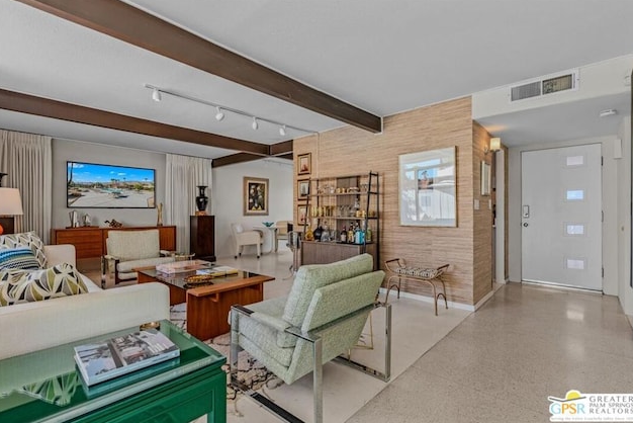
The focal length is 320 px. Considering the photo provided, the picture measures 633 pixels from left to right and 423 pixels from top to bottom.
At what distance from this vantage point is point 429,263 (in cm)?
417

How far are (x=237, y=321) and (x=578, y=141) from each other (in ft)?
17.2

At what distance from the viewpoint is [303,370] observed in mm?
1873

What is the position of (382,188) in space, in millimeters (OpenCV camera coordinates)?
(976, -335, 4667)

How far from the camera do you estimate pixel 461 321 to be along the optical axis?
3.41 metres

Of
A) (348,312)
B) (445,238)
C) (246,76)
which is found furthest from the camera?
(445,238)

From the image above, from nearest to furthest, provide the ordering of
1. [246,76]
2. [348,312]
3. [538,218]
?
[348,312] → [246,76] → [538,218]

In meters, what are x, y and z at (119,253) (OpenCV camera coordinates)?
(-2.90, 0.62, 4.70)

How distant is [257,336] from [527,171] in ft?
16.5

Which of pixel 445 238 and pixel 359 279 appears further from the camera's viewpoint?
pixel 445 238

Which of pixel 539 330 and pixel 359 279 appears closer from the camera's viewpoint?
pixel 359 279

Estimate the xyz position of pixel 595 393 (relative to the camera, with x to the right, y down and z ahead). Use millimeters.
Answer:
(1809, 1178, 2058)

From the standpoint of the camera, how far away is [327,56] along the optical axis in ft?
9.28

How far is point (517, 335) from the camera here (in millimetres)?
2996

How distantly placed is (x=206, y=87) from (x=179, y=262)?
218 centimetres

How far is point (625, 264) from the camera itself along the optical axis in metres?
3.68

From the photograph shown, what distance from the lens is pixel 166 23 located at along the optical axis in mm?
2292

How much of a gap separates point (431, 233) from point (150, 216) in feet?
18.9

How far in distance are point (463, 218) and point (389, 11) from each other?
2.58 metres

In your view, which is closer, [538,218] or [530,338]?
[530,338]

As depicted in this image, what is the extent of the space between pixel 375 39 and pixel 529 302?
12.2 ft

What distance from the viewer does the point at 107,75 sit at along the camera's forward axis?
3194mm

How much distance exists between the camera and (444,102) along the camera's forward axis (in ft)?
13.1
